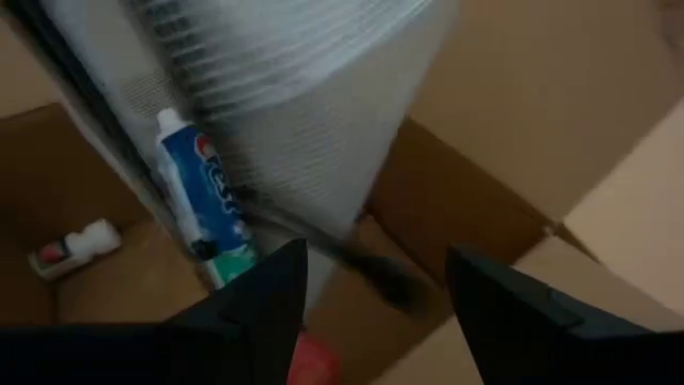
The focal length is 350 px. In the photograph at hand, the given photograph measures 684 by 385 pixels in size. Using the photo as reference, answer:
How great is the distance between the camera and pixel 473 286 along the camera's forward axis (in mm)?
86

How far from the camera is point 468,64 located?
254 mm

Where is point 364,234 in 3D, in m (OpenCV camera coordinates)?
(0.024, 0.046, 0.393)

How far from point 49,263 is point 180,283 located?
0.139 m

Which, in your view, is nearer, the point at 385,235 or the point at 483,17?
the point at 483,17

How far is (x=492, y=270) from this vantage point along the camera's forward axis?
83 mm

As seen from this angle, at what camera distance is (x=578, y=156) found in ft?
0.716

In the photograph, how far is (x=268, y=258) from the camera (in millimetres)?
88

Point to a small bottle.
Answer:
(74, 248)

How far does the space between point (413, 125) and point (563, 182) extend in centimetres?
10.7

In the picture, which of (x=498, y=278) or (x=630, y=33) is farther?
(x=630, y=33)

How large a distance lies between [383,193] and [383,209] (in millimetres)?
25

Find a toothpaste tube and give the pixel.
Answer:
(203,187)

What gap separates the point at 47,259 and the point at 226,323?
1.376 ft

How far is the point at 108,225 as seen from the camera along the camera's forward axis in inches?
15.06

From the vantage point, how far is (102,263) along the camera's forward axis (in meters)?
0.375

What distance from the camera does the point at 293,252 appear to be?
0.303 feet

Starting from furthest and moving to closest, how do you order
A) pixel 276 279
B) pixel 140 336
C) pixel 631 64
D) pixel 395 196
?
pixel 395 196 → pixel 631 64 → pixel 276 279 → pixel 140 336

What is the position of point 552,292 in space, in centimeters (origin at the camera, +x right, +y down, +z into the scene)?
(4.3, 2.0, 7.2)
